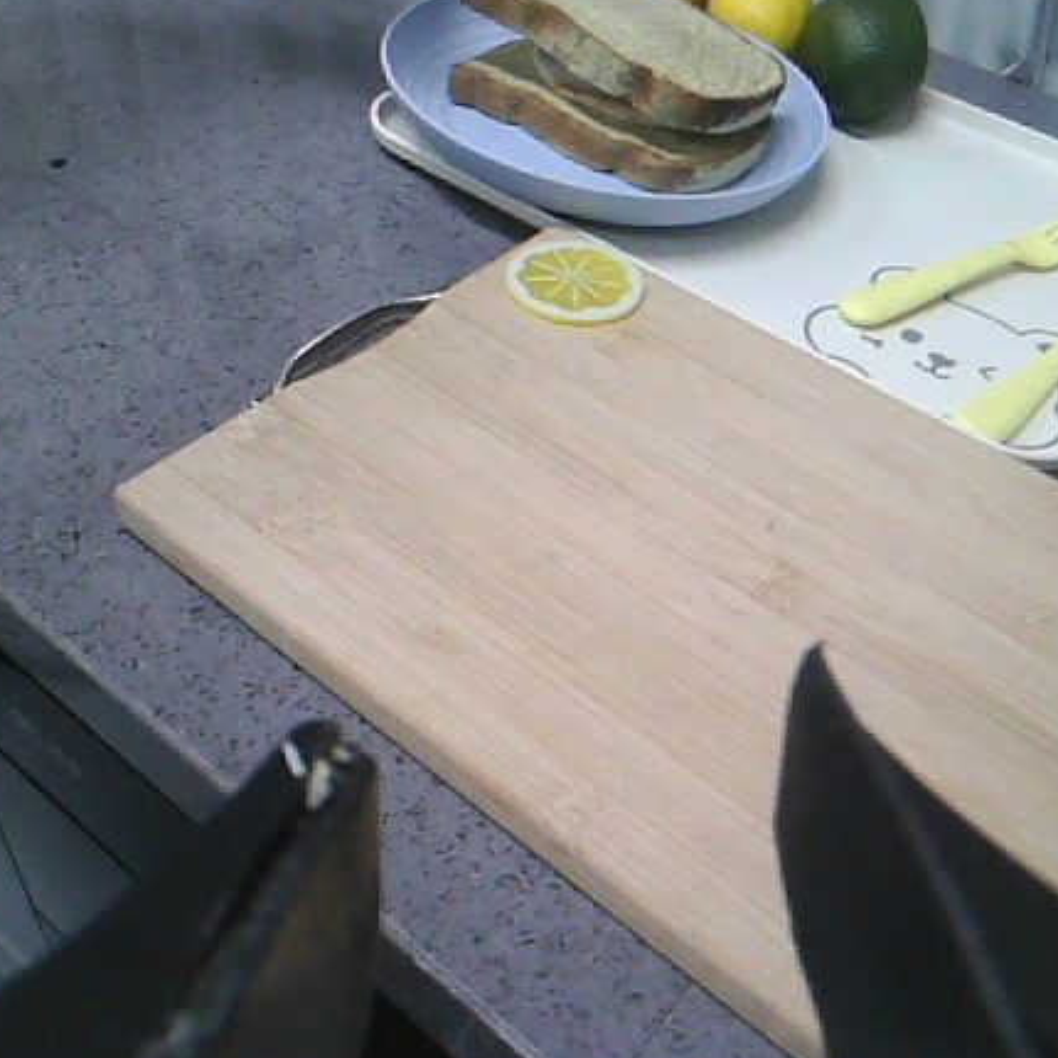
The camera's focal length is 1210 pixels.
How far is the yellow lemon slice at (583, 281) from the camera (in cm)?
51.1
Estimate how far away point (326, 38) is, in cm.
68.1
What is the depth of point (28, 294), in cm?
48.9
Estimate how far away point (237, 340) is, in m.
0.48
